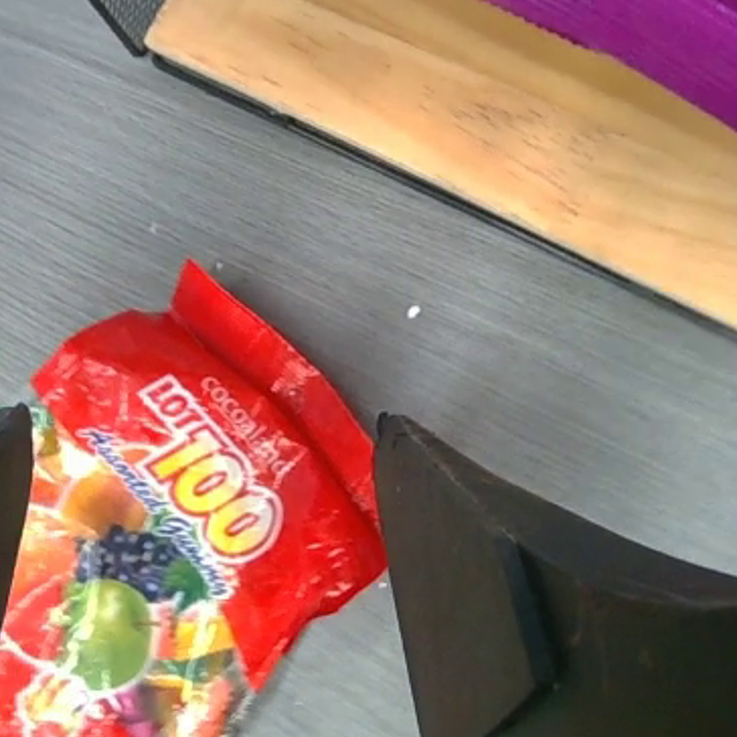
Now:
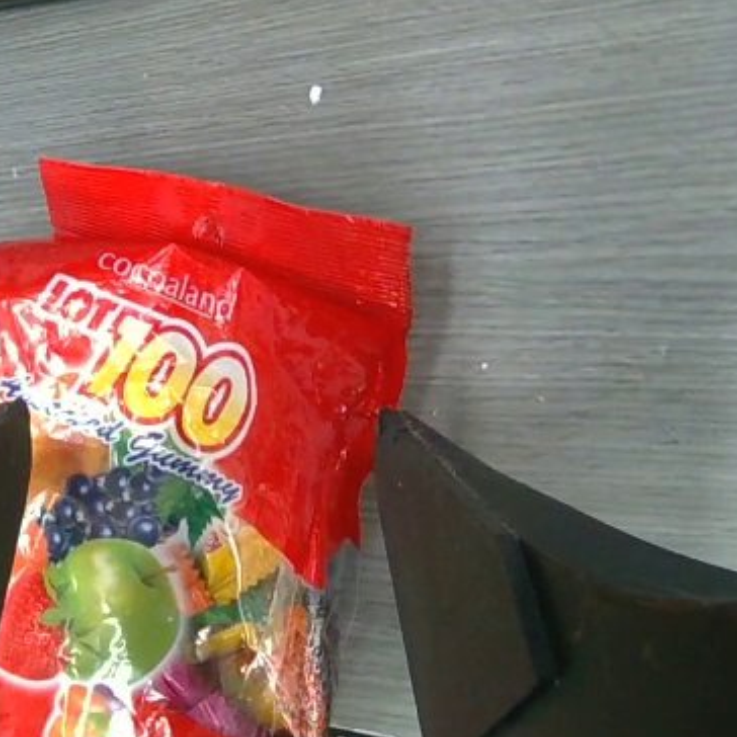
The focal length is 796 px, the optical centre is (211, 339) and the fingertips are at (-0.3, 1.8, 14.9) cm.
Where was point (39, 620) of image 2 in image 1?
[47, 616]
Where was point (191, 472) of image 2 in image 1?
[198, 561]
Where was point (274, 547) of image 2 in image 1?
[234, 640]
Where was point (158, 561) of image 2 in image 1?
[150, 615]
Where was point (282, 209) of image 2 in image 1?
[351, 424]
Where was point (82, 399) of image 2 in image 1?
[144, 472]
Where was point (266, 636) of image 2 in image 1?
[200, 697]
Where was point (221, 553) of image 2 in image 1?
[193, 626]
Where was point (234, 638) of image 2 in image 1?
[173, 683]
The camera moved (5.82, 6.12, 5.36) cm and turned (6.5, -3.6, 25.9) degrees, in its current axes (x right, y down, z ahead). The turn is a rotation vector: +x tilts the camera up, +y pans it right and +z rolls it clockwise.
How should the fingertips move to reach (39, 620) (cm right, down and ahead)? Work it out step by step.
In image 1: (47, 616)
Lens distortion: small
Corrected for the turn = (47, 616) rotated by (-6.5, 3.6, -25.9) degrees = (254, 753)
Parallax in x = 254 - 39 = 215 px
Pixels from centre = 254 - 211 = 43 px
Depth = (focal length * move right - pixels from centre * move ahead) / parallax = (796 * 5.82 - 43 * 5.36) / 215 = (4632.72 - 230.48) / 215 = 4402.24 / 215 = 20.5 cm
Right of the camera = (x - centre x) * depth / focal length = (39 - 211) * 20.5 / 796 = -4.4 cm
Down from the camera = (y - centre y) * depth / focal length = (620 - 339) * 20.5 / 796 = 7.2 cm
From the fingertips = (right, down, depth) - fingertips = (-4.4, 7.2, 20.5) - (-0.3, 1.8, 14.9) = (-4.1, 5.4, 5.6) cm
Between the fingers? no
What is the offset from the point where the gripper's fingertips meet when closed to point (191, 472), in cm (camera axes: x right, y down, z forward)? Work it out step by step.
In image 1: (198, 561)
Lens distortion: small
Corrected for the turn = (198, 561) rotated by (-6.5, 3.6, -25.9) degrees = (370, 631)
Parallax in x = 370 - 191 = 179 px
Pixels from centre = 370 - 211 = 159 px
Depth = (focal length * move right - pixels from centre * move ahead) / parallax = (796 * 5.82 - 159 * 5.36) / 179 = (4632.72 - 852.24) / 179 = 3780.48 / 179 = 21.1 cm
Right of the camera = (x - centre x) * depth / focal length = (191 - 211) * 21.1 / 796 = -0.5 cm
Down from the camera = (y - centre y) * depth / focal length = (472 - 339) * 21.1 / 796 = 3.5 cm
From the fingertips = (right, down, depth) - fingertips = (-0.5, 3.5, 21.1) - (-0.3, 1.8, 14.9) = (-0.2, 1.7, 6.2) cm
Between the fingers? no
